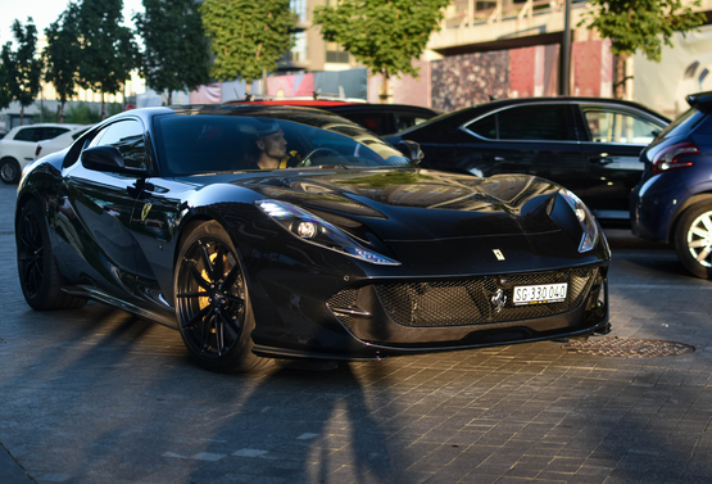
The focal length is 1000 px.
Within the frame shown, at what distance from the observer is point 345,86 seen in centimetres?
4358

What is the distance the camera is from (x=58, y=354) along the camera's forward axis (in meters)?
5.62

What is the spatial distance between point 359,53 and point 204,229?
77.4 ft

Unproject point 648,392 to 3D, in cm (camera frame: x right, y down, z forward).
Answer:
(136, 70, 462)

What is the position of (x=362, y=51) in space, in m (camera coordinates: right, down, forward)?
(0.18, -5.32, 27.96)

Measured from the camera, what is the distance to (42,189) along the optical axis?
6965mm

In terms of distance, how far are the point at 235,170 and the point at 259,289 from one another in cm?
118

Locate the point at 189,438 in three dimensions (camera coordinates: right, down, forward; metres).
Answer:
(-0.66, 0.78, 3.98)

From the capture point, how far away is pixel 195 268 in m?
5.13

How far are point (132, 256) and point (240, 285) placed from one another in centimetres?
111

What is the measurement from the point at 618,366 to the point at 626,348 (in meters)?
0.47

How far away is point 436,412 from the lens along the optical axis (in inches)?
169

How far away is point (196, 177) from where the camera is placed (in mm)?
5469

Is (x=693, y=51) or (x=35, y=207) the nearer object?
(x=35, y=207)

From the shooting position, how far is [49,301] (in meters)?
6.92

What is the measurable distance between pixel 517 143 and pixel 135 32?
45872 mm

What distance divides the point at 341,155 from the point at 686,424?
277 centimetres

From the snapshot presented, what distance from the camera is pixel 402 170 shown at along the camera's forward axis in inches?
238

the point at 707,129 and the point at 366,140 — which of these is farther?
the point at 707,129

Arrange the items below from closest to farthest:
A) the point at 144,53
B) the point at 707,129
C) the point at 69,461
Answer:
the point at 69,461 < the point at 707,129 < the point at 144,53

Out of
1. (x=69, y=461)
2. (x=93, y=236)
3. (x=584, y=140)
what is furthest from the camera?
(x=584, y=140)

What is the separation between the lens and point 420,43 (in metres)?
27.9

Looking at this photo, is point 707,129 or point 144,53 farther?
point 144,53
